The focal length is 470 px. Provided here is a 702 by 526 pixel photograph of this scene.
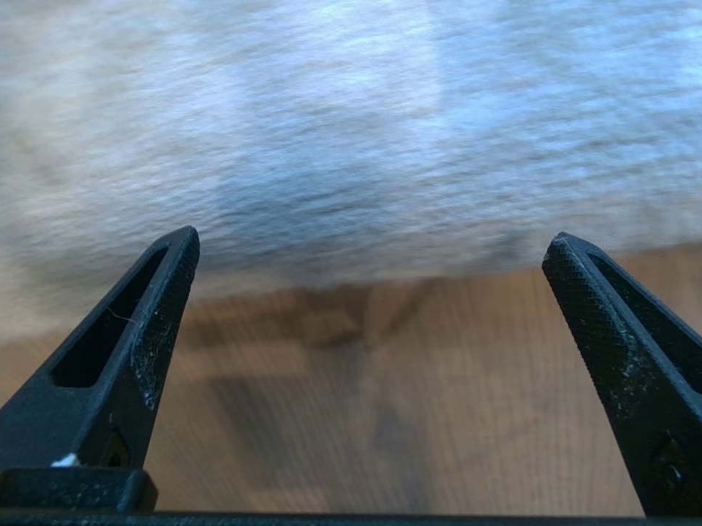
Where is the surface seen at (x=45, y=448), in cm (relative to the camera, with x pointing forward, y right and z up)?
(6.1, -4.0, -2.4)

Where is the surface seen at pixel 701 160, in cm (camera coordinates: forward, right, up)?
(12.0, 8.9, 2.6)

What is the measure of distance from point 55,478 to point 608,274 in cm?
10.3

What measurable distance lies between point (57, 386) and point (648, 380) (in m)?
0.096

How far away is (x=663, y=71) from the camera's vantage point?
0.111m

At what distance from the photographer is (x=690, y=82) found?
112 millimetres

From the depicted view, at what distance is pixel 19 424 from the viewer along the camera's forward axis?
6.4cm

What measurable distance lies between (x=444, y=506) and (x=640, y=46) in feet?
0.685

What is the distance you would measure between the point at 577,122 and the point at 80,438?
12.4cm

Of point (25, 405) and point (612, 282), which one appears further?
point (612, 282)

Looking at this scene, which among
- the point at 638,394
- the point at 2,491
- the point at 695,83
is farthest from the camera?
the point at 695,83

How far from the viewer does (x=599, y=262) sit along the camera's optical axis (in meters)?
0.103

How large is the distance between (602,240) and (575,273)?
42 mm

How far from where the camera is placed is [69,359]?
0.253 feet

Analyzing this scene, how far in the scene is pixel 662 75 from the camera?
0.111 meters

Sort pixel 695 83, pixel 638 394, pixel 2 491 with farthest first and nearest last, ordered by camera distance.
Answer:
pixel 695 83
pixel 638 394
pixel 2 491

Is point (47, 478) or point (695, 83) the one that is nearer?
point (47, 478)

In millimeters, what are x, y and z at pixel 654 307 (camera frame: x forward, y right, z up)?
(88, 56, -8)

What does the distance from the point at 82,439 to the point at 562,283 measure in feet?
0.326

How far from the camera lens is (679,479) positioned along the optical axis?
0.072 metres

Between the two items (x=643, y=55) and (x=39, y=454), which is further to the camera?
(x=643, y=55)

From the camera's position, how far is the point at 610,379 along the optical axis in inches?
3.56

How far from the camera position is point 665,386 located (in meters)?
0.074
